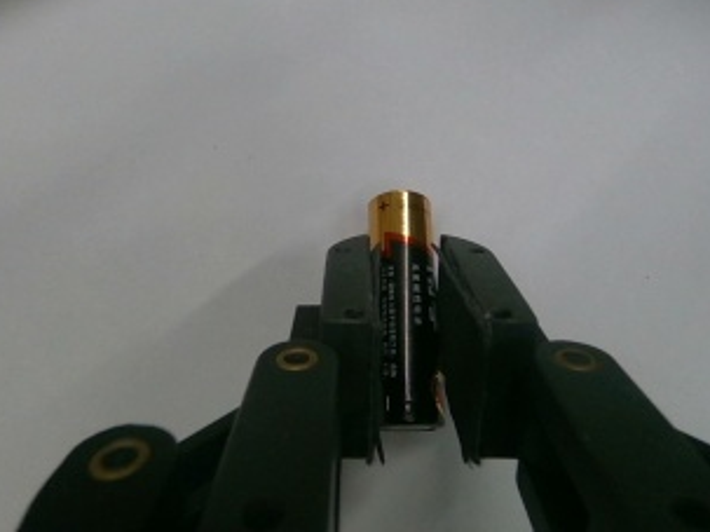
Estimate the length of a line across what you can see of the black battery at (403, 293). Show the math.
Actual span: about 4.4 cm
Edges: (400, 190), (407, 427)
Apparent span = sqrt((407 - 400)^2 + (427 - 190)^2) = 237 px
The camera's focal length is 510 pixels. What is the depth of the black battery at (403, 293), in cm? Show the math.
Distance from the camera = focal length * actual span / apparent span = 510 * 4.4 / 237 = 9.5 cm
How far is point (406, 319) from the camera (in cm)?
9.1
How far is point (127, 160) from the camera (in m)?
0.124
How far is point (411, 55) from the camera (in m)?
0.148
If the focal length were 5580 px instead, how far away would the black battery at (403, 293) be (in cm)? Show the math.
Distance from the camera = focal length * actual span / apparent span = 5580 * 4.4 / 237 = 103.6 cm
